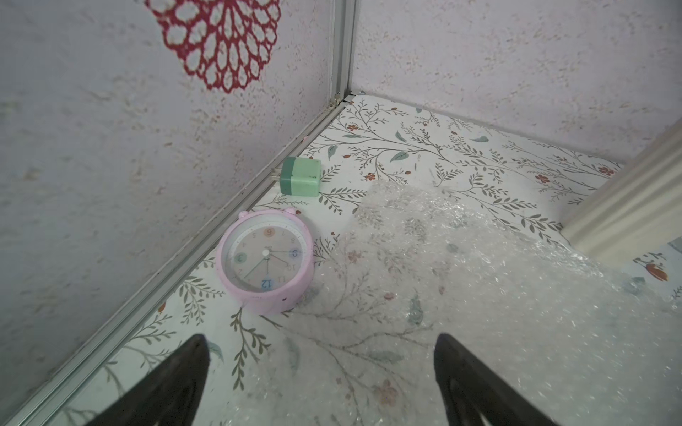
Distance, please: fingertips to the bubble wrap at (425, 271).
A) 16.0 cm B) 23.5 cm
A
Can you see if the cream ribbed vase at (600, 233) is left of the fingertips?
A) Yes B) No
B
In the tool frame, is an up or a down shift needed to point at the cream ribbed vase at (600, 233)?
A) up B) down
B
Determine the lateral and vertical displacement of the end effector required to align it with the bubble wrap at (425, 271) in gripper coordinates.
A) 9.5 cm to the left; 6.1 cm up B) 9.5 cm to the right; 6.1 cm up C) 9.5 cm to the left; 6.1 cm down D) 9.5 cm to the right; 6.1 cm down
D
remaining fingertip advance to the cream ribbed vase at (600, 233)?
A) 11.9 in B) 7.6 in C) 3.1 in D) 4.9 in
D
